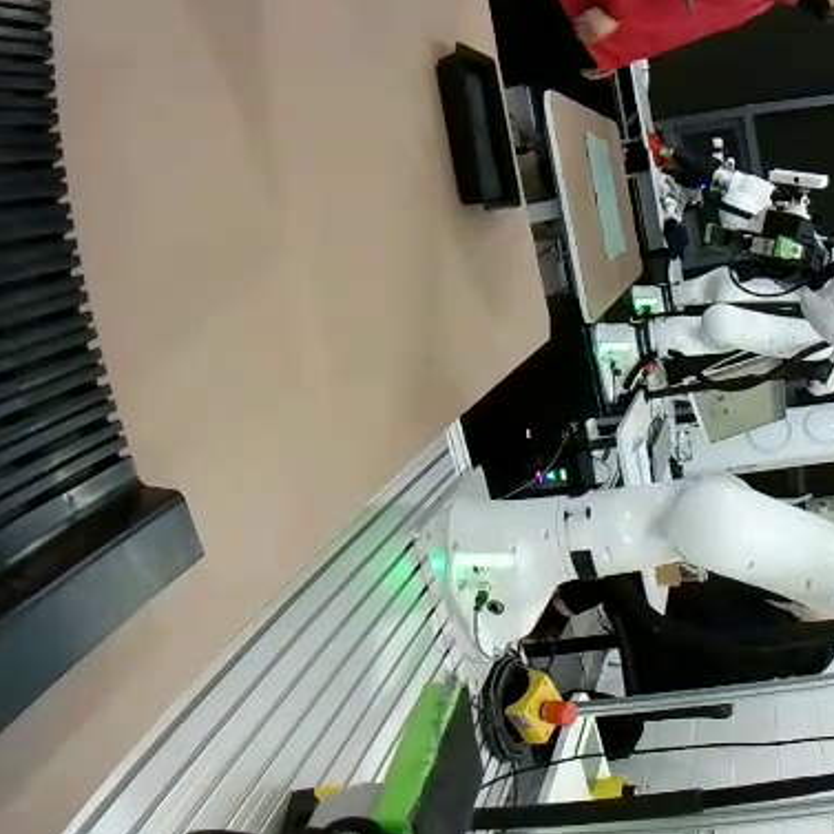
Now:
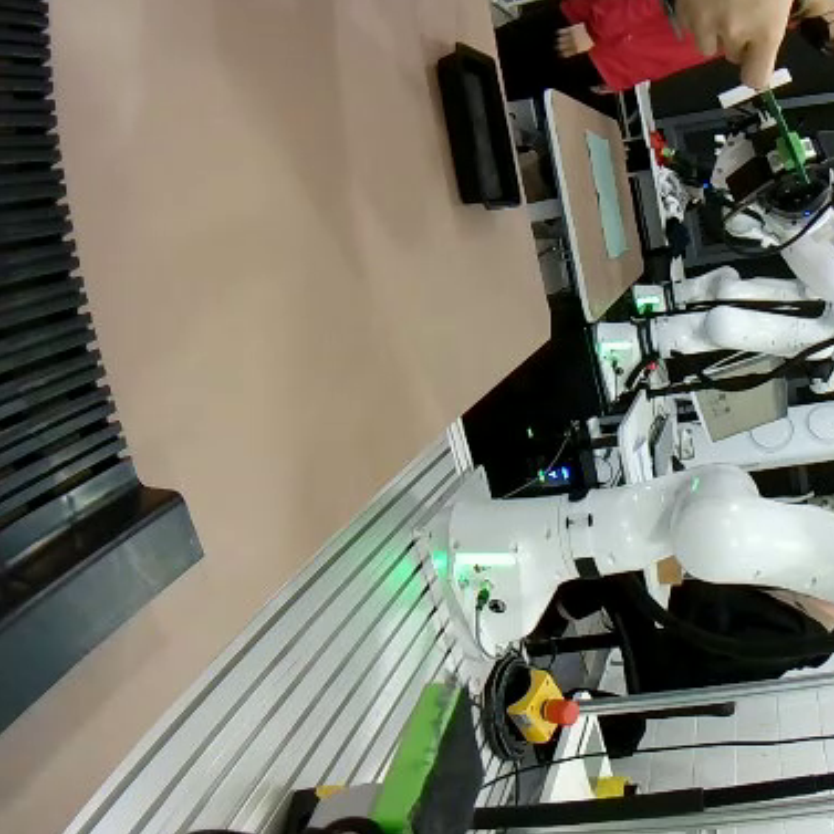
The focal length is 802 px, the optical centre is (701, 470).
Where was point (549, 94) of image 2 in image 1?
[549, 96]
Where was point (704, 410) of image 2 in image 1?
[702, 411]
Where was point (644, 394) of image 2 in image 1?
[642, 396]
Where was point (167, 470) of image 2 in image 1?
[166, 469]
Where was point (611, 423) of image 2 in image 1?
[609, 424]
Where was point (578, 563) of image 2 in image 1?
[576, 559]
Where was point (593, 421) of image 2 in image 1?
[592, 422]
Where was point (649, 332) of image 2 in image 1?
[647, 333]
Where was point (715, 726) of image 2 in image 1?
[713, 728]
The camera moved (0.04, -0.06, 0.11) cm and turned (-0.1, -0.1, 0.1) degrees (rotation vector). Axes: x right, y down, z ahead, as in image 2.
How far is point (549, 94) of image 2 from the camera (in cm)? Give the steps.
Same point in image 1: (549, 96)
Lens distortion: too large to triangulate
Depth ≈ 175.1 cm
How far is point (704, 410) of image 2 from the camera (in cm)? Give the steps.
Same point in image 1: (702, 411)
Lens distortion: small
Without the rotation = (702, 411) rotated by (0.1, 0.1, -0.1) degrees = (703, 410)
Shift in x = 703 - 704 = -1 px, too small to triangulate
Depth ≈ 330.6 cm
